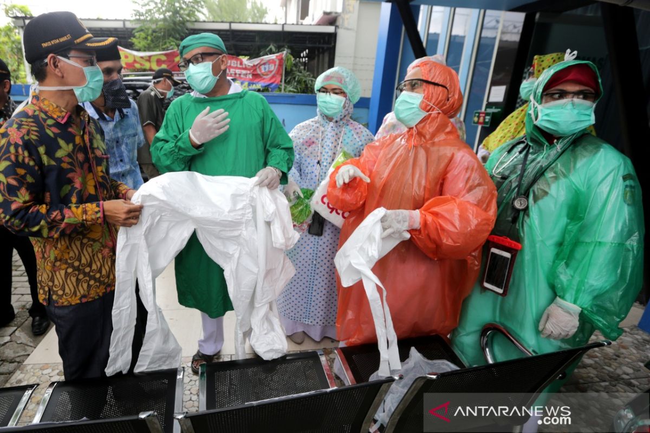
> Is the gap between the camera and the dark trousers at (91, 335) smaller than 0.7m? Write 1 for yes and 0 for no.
0
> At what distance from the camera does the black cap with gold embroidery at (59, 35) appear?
Roughly 1.14m from the viewpoint.
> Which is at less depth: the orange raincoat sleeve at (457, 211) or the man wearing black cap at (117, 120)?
The orange raincoat sleeve is closest.
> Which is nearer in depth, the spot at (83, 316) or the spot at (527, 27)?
The spot at (83, 316), it seems.
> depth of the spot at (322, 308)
The camera is 1.99m from the spot at (322, 308).
